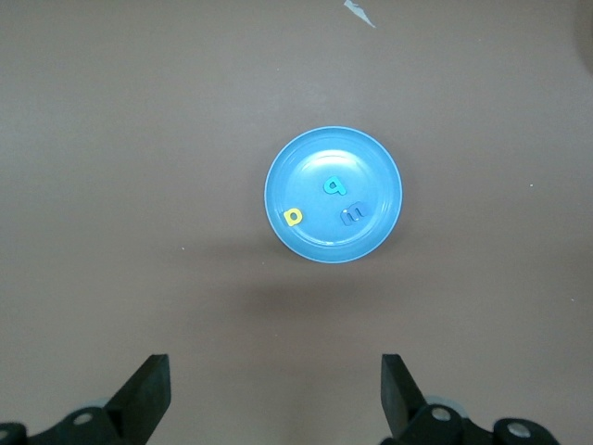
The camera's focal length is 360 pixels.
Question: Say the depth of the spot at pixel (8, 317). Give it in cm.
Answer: 57.9 centimetres

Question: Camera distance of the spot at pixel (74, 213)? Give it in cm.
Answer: 54.9 centimetres

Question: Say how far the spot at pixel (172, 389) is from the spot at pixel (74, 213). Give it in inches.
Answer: 12.8 inches

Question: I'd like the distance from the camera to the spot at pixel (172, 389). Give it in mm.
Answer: 598 millimetres

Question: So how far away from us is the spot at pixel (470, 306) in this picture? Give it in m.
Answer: 0.568 metres

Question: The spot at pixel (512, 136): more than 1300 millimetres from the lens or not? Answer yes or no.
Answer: no

